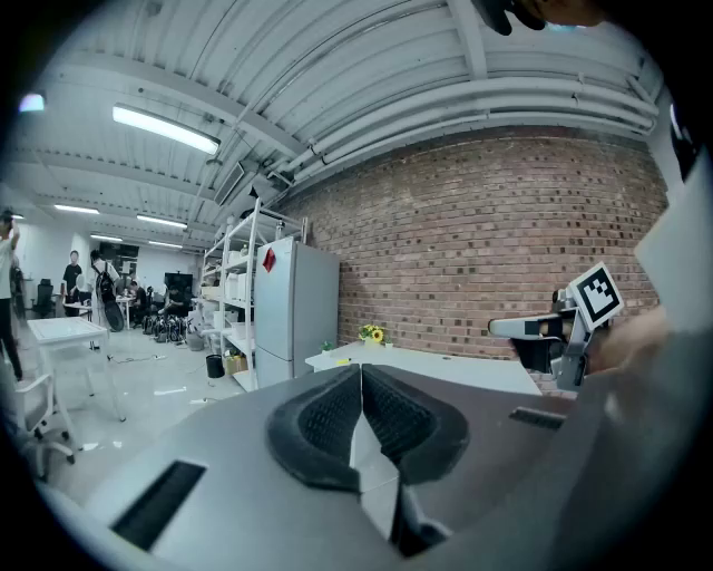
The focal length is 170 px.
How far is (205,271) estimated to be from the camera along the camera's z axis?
272.4 centimetres

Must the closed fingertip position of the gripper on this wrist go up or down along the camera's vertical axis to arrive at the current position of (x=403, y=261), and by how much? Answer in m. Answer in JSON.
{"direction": "up", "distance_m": 0.229}

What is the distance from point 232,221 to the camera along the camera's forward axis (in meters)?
1.936

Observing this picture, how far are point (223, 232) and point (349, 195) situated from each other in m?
2.279

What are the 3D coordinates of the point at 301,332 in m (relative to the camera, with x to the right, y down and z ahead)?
(-0.393, 0.341, 1.121)

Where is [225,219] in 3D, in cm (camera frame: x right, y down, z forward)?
(-283.8, -140.6, 294.6)

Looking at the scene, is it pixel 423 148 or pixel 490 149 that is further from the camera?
pixel 423 148

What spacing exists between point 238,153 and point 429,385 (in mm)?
2748

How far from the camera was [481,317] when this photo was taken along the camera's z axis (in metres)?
0.939

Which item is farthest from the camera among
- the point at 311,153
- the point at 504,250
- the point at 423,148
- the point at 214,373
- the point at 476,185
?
the point at 214,373

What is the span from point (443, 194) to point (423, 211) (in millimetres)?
202

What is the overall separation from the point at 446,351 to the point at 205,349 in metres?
3.514

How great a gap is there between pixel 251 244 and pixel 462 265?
1.669m

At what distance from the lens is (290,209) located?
2.147 meters

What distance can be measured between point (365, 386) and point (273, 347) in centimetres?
123.8

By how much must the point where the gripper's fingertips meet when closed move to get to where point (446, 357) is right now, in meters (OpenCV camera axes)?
(0.580, 0.432, 0.880)

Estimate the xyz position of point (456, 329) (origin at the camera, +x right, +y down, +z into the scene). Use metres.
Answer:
(0.667, 0.306, 1.023)

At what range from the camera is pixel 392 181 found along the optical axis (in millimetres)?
1338

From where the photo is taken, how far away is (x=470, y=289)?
99.1 cm

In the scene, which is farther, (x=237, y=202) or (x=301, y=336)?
(x=237, y=202)

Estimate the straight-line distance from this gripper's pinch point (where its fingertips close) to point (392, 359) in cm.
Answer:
100.8

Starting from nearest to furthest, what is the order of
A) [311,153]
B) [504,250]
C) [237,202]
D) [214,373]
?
1. [504,250]
2. [311,153]
3. [214,373]
4. [237,202]

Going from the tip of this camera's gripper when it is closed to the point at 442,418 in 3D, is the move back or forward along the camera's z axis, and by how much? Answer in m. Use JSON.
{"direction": "back", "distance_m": 0.061}

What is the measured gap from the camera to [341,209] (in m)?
1.631

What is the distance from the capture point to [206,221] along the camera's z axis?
10.202 feet

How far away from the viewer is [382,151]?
139.2 cm
